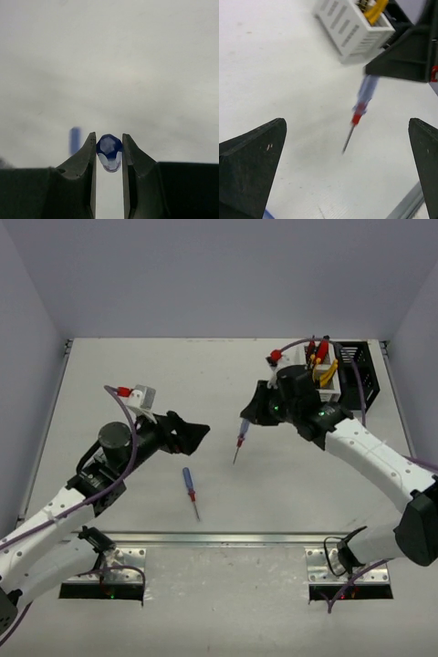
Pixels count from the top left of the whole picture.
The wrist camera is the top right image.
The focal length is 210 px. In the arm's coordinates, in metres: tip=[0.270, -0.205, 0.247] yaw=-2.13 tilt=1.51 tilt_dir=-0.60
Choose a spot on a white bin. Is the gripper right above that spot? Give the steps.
White bin: pixel (345, 24)
Spot straight below the gripper: (271, 187)
Gap right in the picture ≈ 0.079 m
Gap up in the picture ≈ 0.379 m
Picture right, in the arm's axes = (cos(yaw), sin(yaw)) = (cos(-2.13), sin(-2.13)) = (-0.531, -0.848)
Picture up, in the arm's axes = (-sin(yaw), cos(yaw)) = (0.848, -0.531)
Move = gap right * picture right + gap up * picture up = 0.079 * (-0.531, -0.848) + 0.379 * (0.848, -0.531) = (0.279, -0.268) m
Goal = tip + move = (0.270, -0.205) + (0.279, -0.268) = (0.549, -0.473) m
Length of the move = sqrt(0.279^2 + (-0.268)^2) = 0.387 m
Lined up (within 0.02 m)? 0.387 >= 0.02, so no
